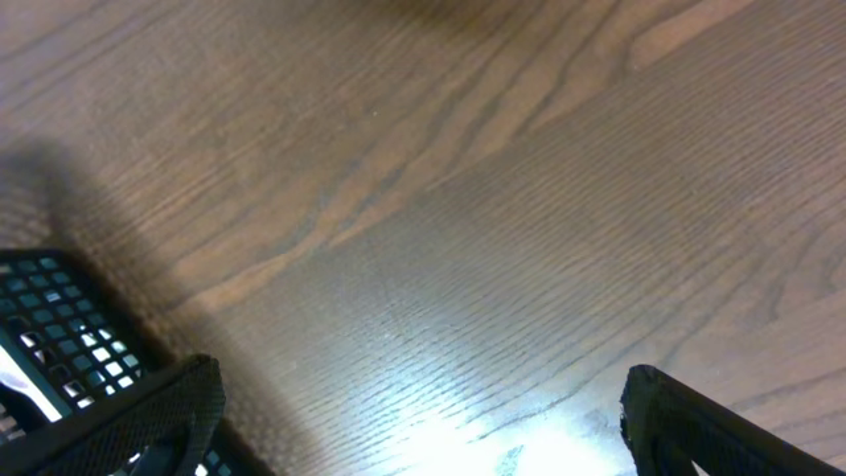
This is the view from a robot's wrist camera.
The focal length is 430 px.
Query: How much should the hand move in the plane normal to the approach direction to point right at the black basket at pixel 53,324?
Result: 8.8 inches left; 3.3 inches down.
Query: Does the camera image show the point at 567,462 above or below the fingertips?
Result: Below.
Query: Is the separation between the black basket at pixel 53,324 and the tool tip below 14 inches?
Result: Yep.
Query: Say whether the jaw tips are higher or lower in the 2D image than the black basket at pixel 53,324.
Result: Lower.
